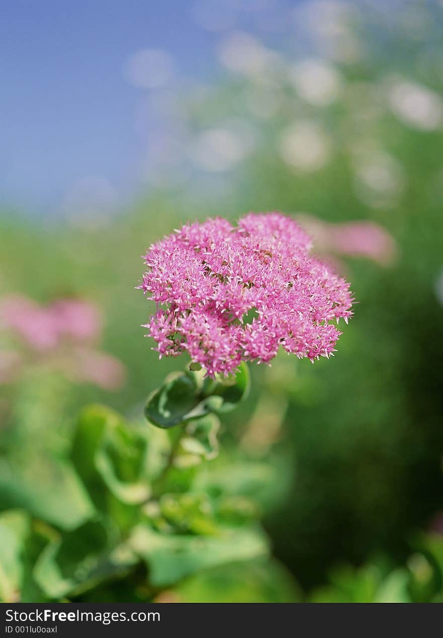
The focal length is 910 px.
Q1. For this image, determine the depth of the green leaf at 194,552. Use cm.
A1. 46.7

